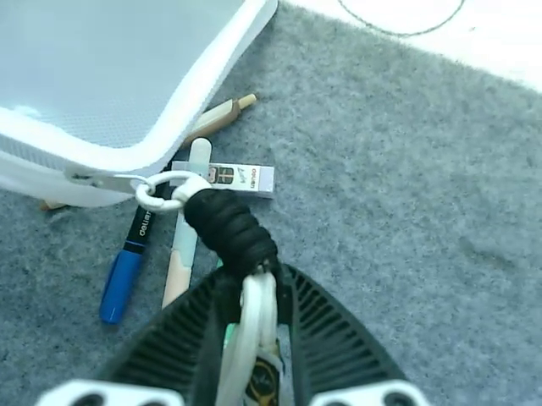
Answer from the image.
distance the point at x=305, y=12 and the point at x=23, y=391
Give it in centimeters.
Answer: The point at x=23, y=391 lies at a distance from the point at x=305, y=12 of about 28.8 cm.
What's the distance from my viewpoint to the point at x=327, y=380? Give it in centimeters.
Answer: The point at x=327, y=380 has a depth from the camera of 8.0 cm.
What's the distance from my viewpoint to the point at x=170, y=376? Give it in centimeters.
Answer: In camera coordinates, the point at x=170, y=376 has a depth of 8.0 cm.
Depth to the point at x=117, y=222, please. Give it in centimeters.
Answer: The point at x=117, y=222 is at a depth of 22.7 cm.
